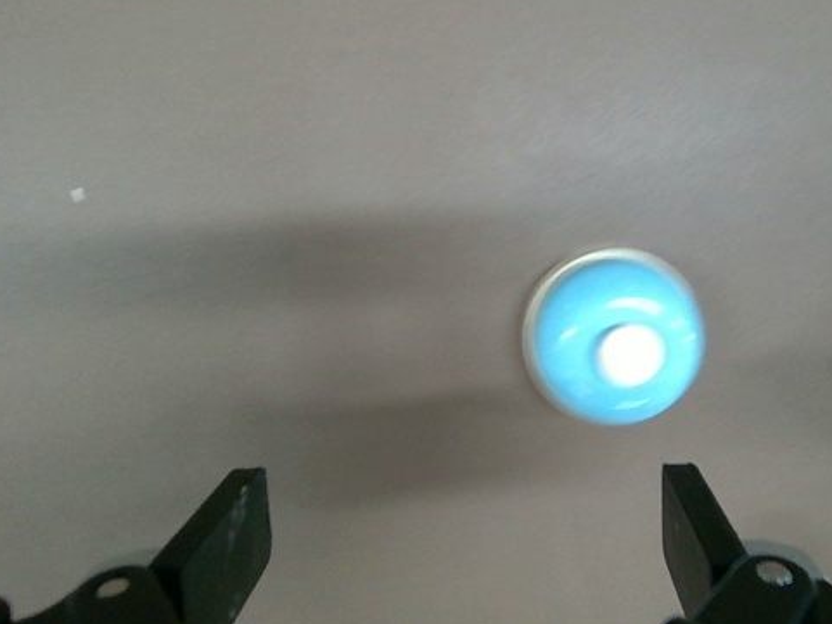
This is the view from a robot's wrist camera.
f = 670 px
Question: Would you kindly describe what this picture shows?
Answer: The picture shows a round, glossy blue object resembling a bell, with a white centre and a pale rim, on a plain grey surface, with two black gripper fingers visible at the bottom edge.

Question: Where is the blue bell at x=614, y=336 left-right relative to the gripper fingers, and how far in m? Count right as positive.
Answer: 0.045

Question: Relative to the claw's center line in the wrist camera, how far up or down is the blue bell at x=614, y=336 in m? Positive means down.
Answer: -0.021

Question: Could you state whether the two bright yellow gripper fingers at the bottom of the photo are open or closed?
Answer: The gripper fingers are open, but they are black rather than bright yellow.

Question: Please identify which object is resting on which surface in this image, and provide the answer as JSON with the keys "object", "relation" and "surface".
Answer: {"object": "round blue bell-like object", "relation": "on", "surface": "plain grey surface"}

